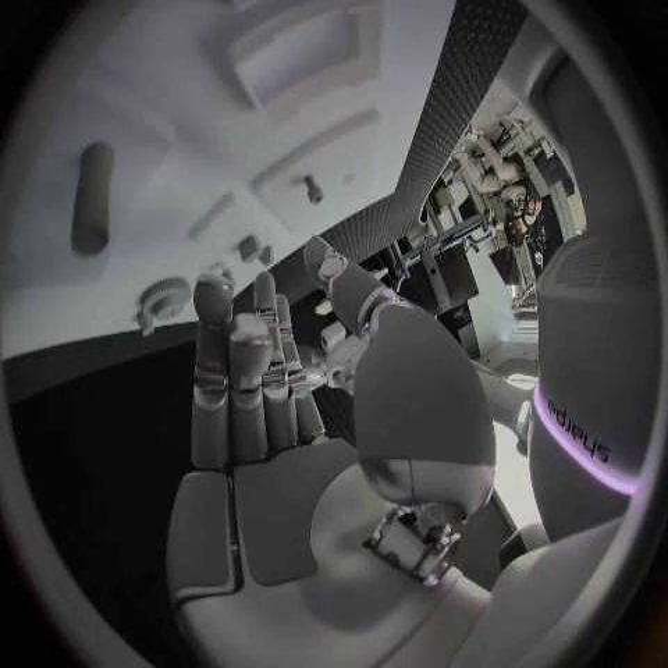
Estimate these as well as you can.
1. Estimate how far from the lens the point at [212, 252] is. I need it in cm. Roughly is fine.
~16 centimeters
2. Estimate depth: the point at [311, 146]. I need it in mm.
~113 millimeters
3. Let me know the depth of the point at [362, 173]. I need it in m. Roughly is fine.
~0.17 meters
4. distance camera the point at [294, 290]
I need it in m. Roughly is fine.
~0.52 meters
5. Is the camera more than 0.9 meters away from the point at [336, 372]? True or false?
false
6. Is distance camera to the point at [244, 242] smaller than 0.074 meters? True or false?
false
